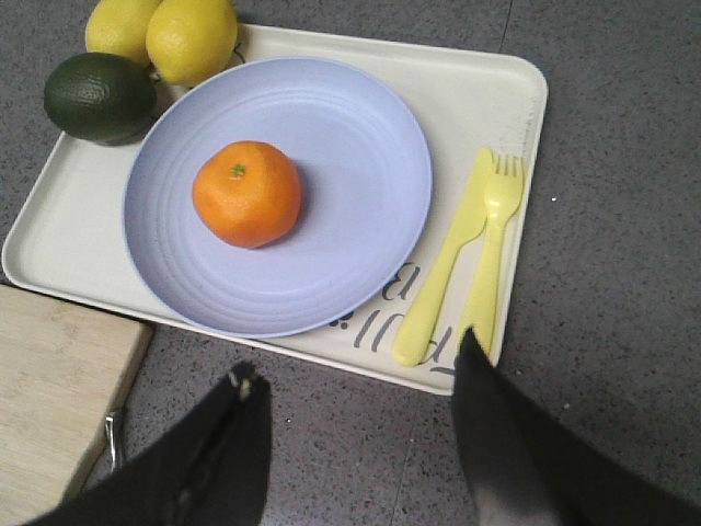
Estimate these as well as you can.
Report the horizontal and vertical correction that brings the gripper in line with the tray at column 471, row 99. [millimetres] Leave out the unit. Count right and down as positive.
Answer:
(91, -33)
gripper-frame offset to the plate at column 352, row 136? [millimetres] Leave out the unit. Count right and down and forward as positive.
Answer:
(-2, -7, 324)
How much further along its pointing direction must the tool tip go to reach the level of the wooden cutting board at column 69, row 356? [millimetres] Leave out the unit.
Answer:
222
You're trying to reach the wooden cutting board. Move left or right?
Answer:
left
